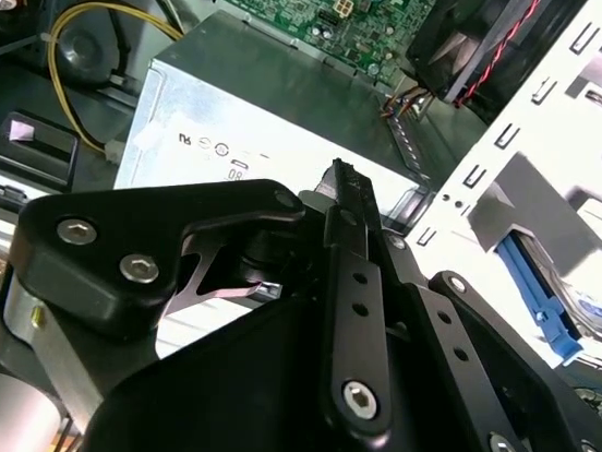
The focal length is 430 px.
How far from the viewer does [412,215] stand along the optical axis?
21.5 cm

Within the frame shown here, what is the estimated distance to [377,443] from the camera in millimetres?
62

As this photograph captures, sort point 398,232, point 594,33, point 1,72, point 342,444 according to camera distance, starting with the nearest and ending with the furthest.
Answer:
point 342,444, point 594,33, point 398,232, point 1,72

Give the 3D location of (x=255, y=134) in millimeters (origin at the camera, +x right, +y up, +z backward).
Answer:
(-20, 41, -196)

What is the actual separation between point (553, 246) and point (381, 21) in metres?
0.191

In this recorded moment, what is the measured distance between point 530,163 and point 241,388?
13.69 inches

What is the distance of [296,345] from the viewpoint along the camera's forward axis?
0.082 meters

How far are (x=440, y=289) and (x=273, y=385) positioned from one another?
6.3 cm

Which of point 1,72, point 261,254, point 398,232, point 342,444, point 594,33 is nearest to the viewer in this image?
point 342,444

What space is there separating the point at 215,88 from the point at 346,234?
105 mm

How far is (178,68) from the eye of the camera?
0.183m

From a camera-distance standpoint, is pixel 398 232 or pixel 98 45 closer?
pixel 398 232

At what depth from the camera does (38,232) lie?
0.246 ft

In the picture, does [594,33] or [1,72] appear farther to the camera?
[1,72]

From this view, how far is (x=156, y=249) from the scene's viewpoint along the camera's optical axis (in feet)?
0.272

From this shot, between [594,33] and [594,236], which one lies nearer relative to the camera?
[594,33]

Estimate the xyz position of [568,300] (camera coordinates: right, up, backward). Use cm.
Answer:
(19.0, -5.3, -29.9)

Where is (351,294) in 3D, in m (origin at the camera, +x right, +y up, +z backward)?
(0.010, -0.014, -0.089)

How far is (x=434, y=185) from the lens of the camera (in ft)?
0.706

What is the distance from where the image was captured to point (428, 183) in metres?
0.213

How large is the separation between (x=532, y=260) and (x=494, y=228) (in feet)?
0.154

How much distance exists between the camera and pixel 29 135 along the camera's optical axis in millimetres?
205
